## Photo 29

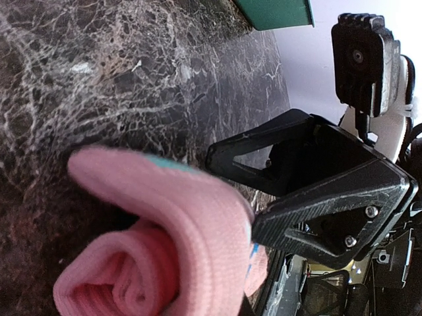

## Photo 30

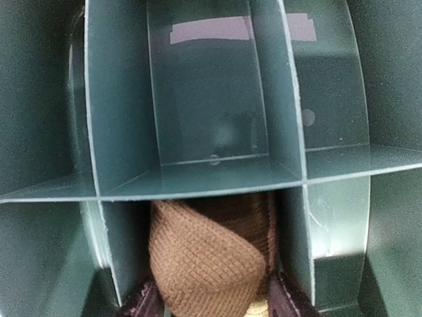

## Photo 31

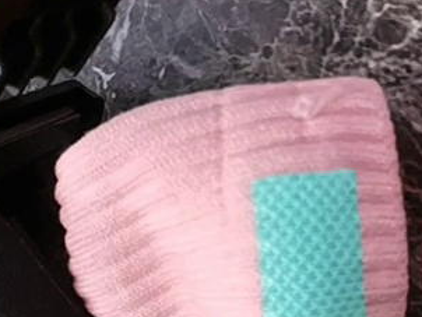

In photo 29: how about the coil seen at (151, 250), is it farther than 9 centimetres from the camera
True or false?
False

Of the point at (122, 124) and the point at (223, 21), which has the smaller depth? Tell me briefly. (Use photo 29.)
The point at (122, 124), by the look of it.

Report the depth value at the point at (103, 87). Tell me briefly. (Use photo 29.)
About 7.7 centimetres.

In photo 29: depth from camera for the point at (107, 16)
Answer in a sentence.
I'd estimate 7.6 centimetres.

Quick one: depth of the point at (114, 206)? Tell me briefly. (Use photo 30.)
Looks like 7.6 centimetres.

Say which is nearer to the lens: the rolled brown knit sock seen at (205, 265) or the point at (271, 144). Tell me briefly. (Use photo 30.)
The rolled brown knit sock seen at (205, 265).

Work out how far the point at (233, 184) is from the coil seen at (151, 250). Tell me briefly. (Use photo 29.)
Best guess: 12.6 centimetres.

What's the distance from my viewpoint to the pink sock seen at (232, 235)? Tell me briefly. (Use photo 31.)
Estimated at 6.6 centimetres.

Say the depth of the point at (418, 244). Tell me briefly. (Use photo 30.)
Looks like 8.2 centimetres.

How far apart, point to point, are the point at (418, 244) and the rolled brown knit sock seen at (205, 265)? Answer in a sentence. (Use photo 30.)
That's roughly 9.5 centimetres.

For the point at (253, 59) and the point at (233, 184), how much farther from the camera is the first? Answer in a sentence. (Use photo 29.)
It's 8.0 centimetres farther away.

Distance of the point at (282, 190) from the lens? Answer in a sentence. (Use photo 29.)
It's 15.5 centimetres away.

